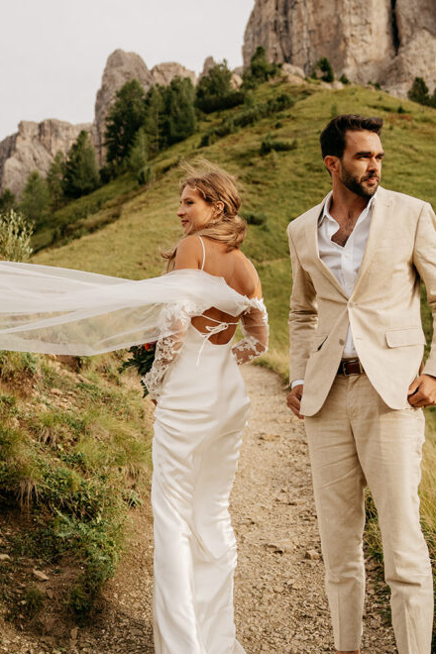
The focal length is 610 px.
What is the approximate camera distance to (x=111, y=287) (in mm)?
3569

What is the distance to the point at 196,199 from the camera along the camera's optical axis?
11.1ft

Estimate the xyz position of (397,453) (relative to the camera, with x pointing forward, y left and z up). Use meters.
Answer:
(2.92, -0.84, -0.58)

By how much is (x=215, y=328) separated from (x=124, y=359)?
528 cm

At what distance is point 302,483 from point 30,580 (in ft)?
12.5

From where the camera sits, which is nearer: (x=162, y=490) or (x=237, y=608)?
(x=162, y=490)

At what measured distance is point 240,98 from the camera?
61720 mm

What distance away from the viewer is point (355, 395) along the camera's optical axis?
3.02 m

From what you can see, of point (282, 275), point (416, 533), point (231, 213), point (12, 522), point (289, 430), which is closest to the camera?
point (416, 533)

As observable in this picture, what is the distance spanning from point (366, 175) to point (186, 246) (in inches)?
40.4

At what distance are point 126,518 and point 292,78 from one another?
2598 inches

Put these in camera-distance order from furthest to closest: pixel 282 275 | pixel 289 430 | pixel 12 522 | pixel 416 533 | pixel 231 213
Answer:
pixel 282 275
pixel 289 430
pixel 12 522
pixel 231 213
pixel 416 533

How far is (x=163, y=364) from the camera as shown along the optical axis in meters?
3.34

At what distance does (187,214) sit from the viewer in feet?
11.2

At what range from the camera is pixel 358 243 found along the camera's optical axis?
3091 mm

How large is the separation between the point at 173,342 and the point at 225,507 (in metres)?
0.99

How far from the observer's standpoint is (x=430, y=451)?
26.5 feet

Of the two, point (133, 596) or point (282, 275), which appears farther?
point (282, 275)

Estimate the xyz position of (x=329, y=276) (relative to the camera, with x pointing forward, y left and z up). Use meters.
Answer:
(3.08, -0.56, 0.26)

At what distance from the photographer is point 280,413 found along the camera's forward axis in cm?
1014

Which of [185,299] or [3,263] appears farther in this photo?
[3,263]

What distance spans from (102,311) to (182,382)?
629mm

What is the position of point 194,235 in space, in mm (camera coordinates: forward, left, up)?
(3412, 130, 516)
